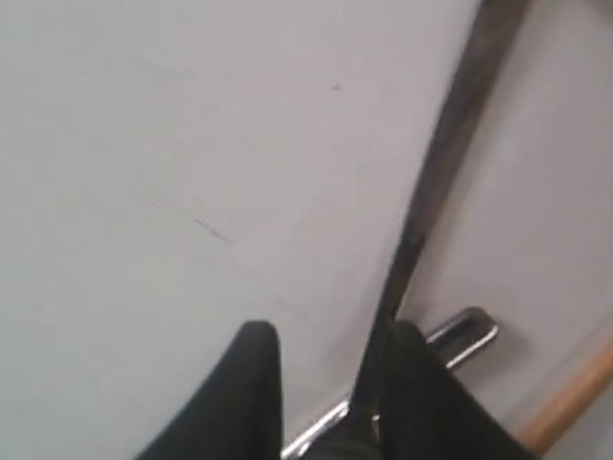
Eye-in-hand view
What's the approach-axis offset to the wooden chopstick @ (568, 405) from the fingertips in mm?
Answer: 40
Before grasping the wooden chopstick @ (568, 405), does the gripper need to go left? Answer yes or no.
Answer: No
